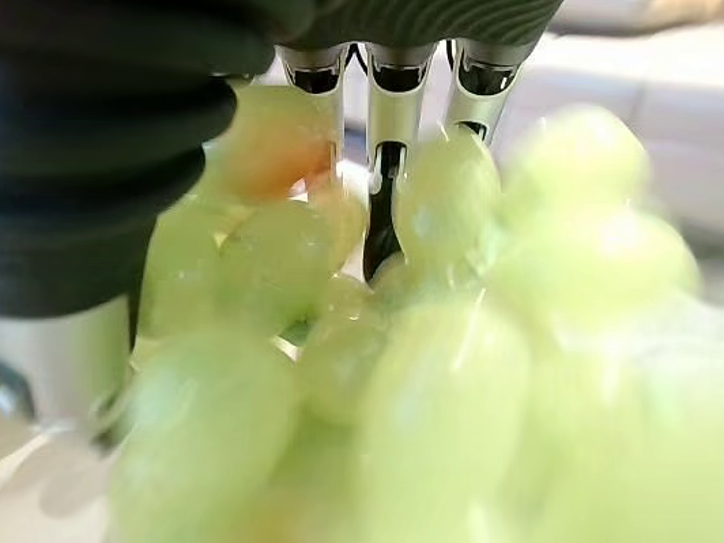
[INFO] pixel [8, 525] depth estimate: 10.5 centimeters.
[INFO] nearer of pixel [199, 97] and pixel [436, 208]: Pixel [199, 97].
[INFO] pixel [177, 263] camera distance: 8.0 centimeters.
[INFO] estimated depth of pixel [12, 358]: 6.1 centimeters.
[INFO] depth of pixel [359, 286]: 10.8 centimeters.
